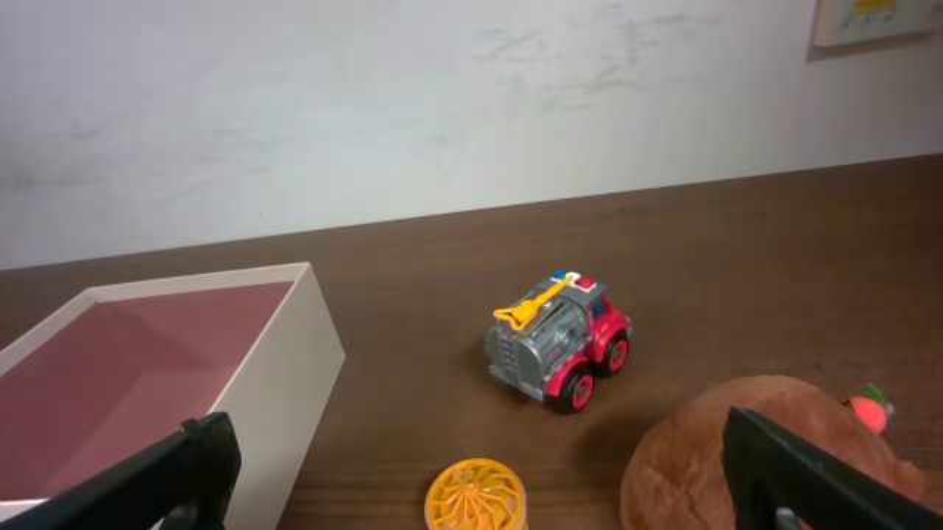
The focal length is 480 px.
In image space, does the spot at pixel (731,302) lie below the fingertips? no
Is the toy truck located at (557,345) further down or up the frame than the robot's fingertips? up
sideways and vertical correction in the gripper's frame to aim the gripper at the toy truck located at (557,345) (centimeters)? right by 5.3cm; down by 9.4cm
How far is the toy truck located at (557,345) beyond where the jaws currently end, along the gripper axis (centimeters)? 17.1cm
